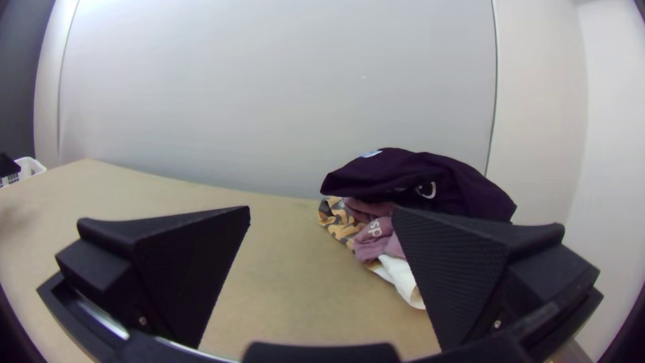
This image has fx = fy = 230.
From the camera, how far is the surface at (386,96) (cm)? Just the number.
59.1
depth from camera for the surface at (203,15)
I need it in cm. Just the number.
52.0
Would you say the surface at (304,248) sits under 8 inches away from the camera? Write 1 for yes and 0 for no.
0
